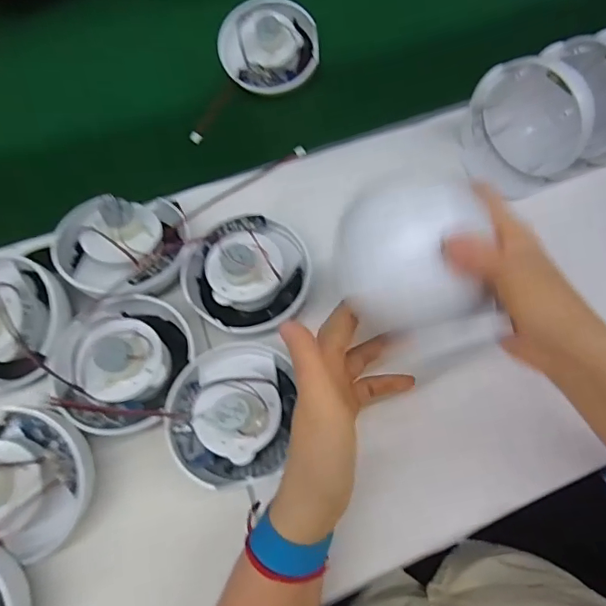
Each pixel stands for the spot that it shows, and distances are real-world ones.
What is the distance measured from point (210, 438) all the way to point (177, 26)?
65.6cm

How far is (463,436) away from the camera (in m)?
0.445

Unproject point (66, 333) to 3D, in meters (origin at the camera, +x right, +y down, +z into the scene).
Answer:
(-0.186, 0.022, 0.420)

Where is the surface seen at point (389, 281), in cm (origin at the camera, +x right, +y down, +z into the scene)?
(6.3, -1.6, 34.1)

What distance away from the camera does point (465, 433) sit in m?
0.444

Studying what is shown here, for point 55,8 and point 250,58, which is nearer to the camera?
point 250,58

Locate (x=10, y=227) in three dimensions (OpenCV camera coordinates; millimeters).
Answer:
(-356, -96, 648)

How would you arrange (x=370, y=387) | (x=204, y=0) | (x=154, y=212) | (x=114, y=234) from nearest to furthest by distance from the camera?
(x=370, y=387)
(x=114, y=234)
(x=154, y=212)
(x=204, y=0)

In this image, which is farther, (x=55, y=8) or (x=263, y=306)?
(x=55, y=8)

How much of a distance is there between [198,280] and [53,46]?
47.3cm

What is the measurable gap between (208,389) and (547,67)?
1.296ft

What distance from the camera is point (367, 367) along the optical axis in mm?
367

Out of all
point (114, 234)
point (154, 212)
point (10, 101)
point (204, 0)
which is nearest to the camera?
point (114, 234)

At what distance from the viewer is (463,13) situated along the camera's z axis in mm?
774

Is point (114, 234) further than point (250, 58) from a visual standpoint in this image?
No

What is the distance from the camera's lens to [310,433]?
11.29 inches

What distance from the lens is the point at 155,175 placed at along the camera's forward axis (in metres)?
0.784

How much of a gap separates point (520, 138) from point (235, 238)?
30.6 cm

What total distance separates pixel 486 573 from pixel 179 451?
274mm

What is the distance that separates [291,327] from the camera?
0.940 ft

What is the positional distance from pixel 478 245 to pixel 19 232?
599 millimetres

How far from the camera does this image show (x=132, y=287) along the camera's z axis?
1.369 ft

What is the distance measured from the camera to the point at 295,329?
11.26 inches
